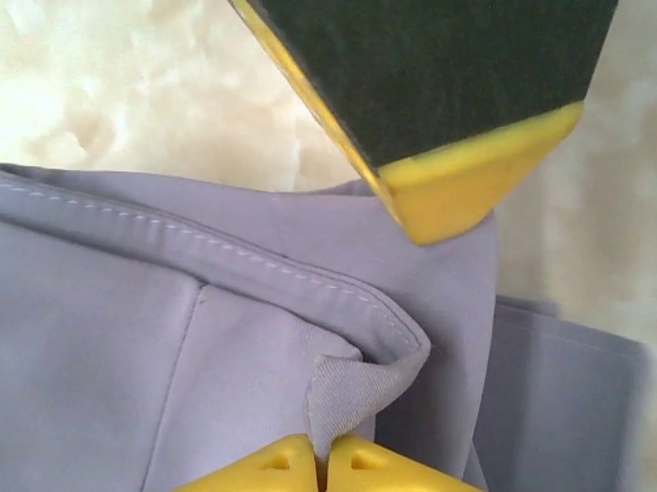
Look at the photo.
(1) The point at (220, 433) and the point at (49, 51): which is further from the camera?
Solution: point at (49, 51)
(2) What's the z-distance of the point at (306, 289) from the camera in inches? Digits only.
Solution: 5.6
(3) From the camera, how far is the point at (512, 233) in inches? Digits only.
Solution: 8.1
